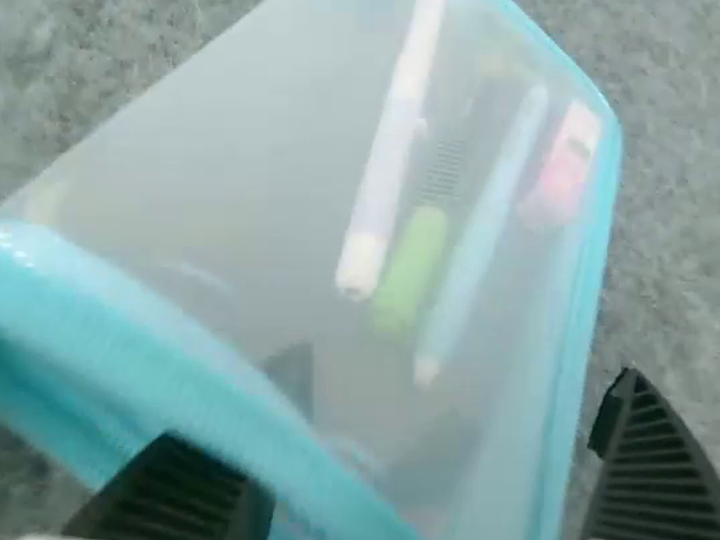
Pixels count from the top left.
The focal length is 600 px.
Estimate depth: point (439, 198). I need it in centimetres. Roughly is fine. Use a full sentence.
Along the camera's viewing axis, point (439, 198) is 22 cm out.
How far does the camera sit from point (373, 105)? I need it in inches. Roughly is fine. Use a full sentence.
The camera is separated from point (373, 105) by 8 in.
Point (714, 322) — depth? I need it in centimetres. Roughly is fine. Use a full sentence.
The camera sees point (714, 322) at a depth of 24 cm.
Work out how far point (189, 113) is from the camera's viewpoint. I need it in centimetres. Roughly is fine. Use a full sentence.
From the viewpoint of this photo, point (189, 113) is 19 cm away.
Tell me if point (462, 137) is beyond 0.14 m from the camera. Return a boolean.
True
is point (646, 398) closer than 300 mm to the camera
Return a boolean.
True
